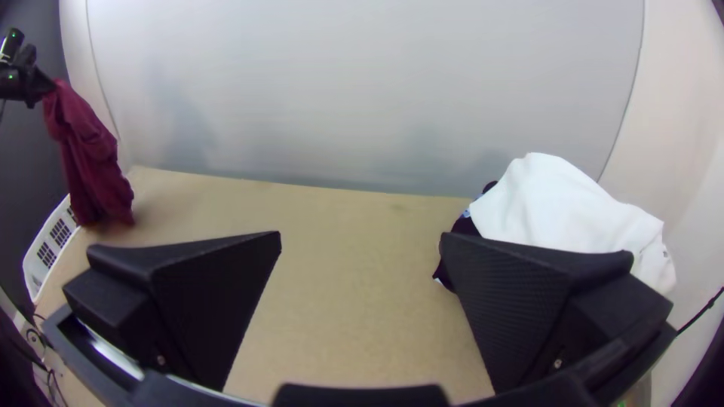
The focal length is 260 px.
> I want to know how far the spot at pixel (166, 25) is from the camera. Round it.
48 centimeters
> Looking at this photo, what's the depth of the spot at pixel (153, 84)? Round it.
60 centimeters
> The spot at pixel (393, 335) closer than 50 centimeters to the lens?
yes
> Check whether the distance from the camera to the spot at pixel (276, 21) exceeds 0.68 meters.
no
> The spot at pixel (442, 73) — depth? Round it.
48 centimeters
